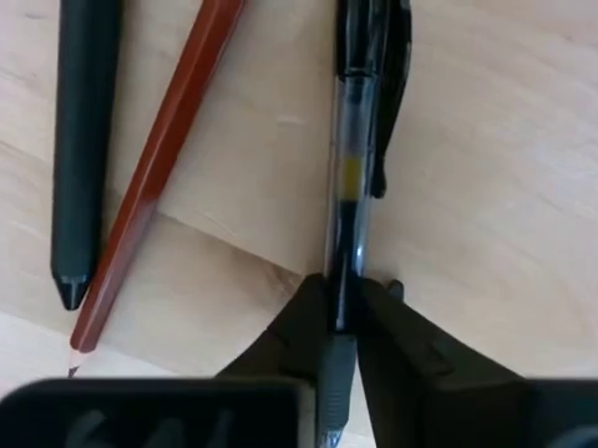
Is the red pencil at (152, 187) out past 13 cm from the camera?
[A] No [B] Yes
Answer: A
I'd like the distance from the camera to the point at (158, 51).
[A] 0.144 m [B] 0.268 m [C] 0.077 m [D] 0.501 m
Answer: C
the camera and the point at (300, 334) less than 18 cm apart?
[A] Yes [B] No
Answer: A
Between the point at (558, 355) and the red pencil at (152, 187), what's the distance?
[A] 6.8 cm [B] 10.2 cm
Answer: B
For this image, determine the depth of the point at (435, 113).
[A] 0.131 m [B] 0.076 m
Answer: B
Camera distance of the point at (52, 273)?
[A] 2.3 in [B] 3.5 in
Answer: B
